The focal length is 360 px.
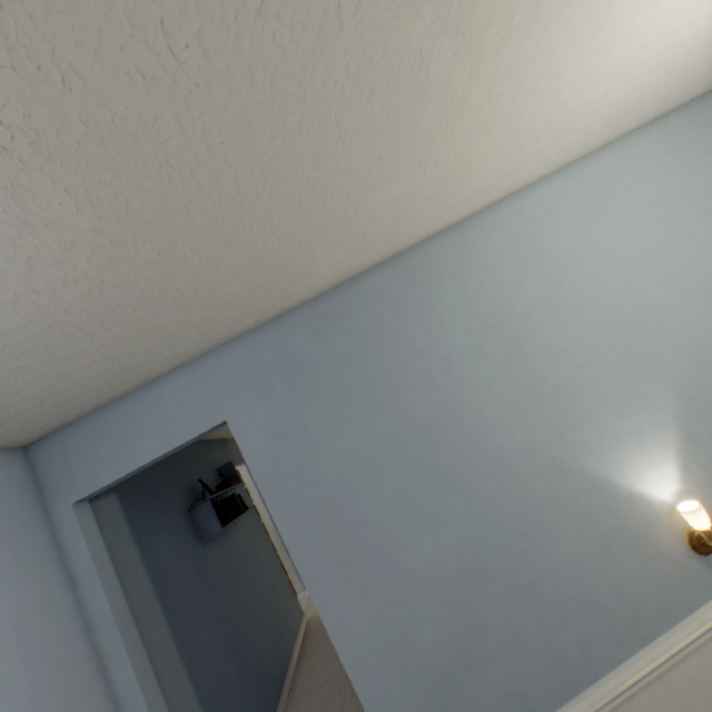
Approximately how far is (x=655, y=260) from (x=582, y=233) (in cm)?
47

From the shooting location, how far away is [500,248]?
222cm

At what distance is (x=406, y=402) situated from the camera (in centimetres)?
202

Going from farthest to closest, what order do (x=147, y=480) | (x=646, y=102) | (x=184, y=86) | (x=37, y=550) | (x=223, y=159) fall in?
(x=147, y=480) > (x=646, y=102) > (x=37, y=550) > (x=223, y=159) > (x=184, y=86)

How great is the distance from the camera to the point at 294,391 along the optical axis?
6.65 ft

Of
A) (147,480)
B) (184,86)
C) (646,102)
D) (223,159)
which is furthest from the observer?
(147,480)

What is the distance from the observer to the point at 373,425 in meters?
1.99

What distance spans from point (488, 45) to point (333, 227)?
79cm

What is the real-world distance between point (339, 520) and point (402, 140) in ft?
5.81

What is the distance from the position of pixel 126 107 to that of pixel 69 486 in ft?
6.56

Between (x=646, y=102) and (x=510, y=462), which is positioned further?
(x=646, y=102)

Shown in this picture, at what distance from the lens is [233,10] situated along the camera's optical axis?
2.26 ft

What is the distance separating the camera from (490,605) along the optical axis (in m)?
1.80

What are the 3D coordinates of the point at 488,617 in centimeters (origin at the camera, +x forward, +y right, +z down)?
(179, 67, 132)

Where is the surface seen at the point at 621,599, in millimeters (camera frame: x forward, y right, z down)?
(1813, 1352, 1238)

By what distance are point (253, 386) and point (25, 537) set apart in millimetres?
1262

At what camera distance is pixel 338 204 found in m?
1.43

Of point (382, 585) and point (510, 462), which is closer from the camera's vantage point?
point (382, 585)

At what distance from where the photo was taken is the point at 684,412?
6.60 ft

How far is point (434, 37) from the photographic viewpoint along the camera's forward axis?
3.18ft

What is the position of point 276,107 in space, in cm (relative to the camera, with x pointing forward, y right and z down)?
(92, -20, -64)

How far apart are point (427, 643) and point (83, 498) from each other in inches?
77.0

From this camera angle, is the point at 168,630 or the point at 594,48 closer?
the point at 594,48
